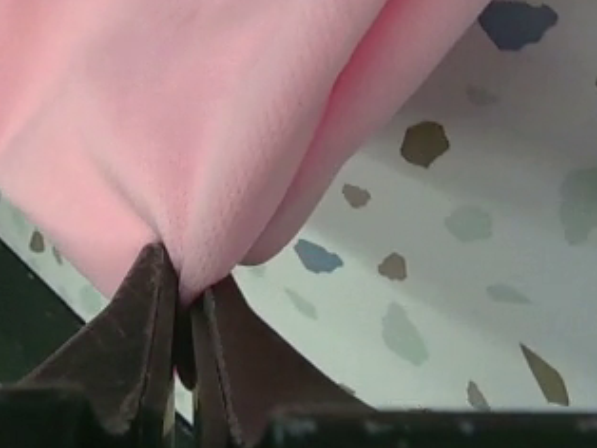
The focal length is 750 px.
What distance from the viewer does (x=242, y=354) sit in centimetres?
9.0

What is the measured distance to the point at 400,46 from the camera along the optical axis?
5.64 inches

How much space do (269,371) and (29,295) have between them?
14.22 inches

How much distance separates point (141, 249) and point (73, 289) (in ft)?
0.868

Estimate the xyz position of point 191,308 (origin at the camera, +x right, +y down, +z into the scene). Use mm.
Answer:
(-16, 13, 111)

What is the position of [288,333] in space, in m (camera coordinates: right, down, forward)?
(-0.005, 0.040, 0.279)

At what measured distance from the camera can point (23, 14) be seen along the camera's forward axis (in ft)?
0.685

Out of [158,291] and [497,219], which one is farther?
[497,219]

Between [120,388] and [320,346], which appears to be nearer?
[120,388]

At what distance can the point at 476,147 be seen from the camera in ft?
0.668

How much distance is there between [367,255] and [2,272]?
27.0 cm

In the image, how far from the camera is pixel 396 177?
8.82 inches

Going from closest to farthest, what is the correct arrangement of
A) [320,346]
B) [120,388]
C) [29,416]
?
[29,416], [120,388], [320,346]

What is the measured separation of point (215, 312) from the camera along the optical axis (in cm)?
10.4

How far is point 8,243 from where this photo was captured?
419 mm

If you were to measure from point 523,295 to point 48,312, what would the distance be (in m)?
0.276

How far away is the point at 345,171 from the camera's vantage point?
0.236 m

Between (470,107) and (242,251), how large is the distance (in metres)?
0.097

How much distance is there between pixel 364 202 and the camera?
0.235 meters

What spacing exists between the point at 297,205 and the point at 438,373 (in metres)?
0.117

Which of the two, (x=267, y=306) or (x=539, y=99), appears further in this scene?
(x=267, y=306)

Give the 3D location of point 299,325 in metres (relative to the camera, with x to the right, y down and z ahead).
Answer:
(0.000, 0.036, 0.274)

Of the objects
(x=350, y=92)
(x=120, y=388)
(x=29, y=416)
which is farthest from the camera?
(x=350, y=92)
